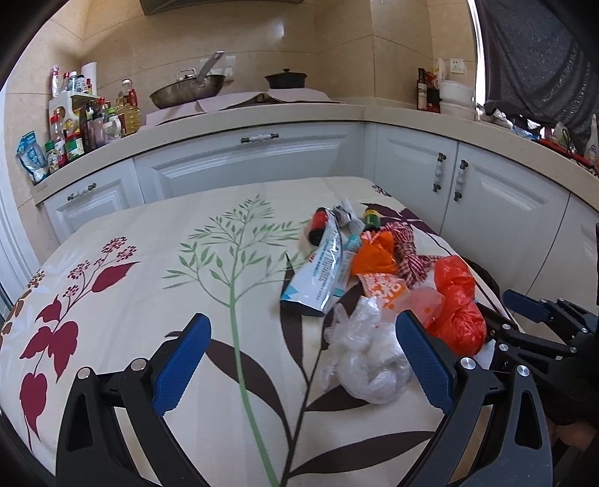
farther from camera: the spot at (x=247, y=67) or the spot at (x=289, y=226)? The spot at (x=247, y=67).
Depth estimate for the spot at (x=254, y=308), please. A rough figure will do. Approximately 19 cm.
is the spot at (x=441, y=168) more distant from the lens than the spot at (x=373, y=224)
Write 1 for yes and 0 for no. 1
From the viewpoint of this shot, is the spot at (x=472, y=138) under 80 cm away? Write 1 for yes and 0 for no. 1
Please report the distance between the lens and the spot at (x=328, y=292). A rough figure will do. Approximately 19 cm.
